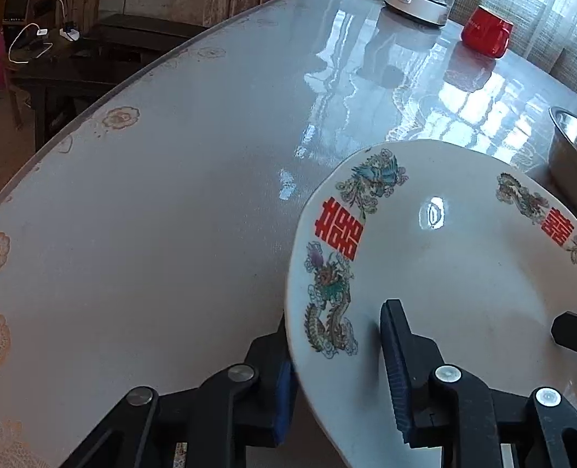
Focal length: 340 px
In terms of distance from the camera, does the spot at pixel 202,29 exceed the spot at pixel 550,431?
yes
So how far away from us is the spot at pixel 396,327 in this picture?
By my estimate, the spot at pixel 396,327 is 98 millimeters from the camera.
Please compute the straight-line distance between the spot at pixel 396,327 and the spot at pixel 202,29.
From the spot at pixel 396,327 to the spot at pixel 202,29 it is 1331 millimeters.
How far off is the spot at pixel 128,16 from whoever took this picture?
Along the camera's viewing axis, the spot at pixel 128,16 is 1173 millimeters out.
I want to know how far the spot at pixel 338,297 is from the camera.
The z-distance from the camera to the spot at pixel 338,297 is 116 millimeters.
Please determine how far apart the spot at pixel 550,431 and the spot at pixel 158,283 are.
distance from the spot at pixel 550,431 to the spot at pixel 158,283 is roughly 145 millimeters
